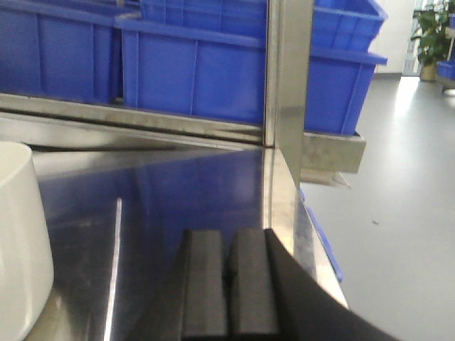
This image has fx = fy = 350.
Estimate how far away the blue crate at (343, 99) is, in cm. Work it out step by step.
Real size ≈ 14.5 cm
Edge pixels: (339, 133), (349, 51)
Size in pixels = √((349 - 339)² + (133 - 51)²) = 83 px
Distance = focal length · real size / size in pixels = 350 · 14.5 / 83 = 61.1 cm
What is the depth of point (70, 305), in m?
0.257
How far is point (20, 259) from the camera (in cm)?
21.5
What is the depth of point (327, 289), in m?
0.311
